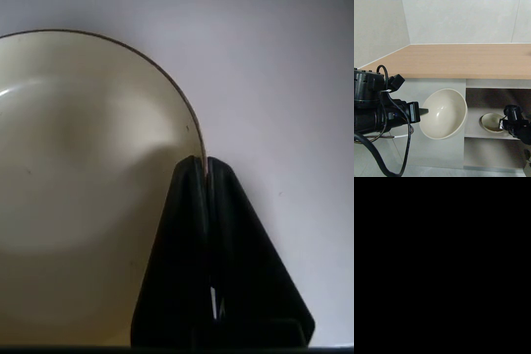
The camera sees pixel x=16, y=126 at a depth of 16.3cm.
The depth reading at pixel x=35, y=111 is 16.4cm.
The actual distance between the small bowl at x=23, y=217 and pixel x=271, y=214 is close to 12.4cm.
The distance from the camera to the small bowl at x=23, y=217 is 15.8cm.
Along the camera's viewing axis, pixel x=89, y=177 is 16.1cm out.
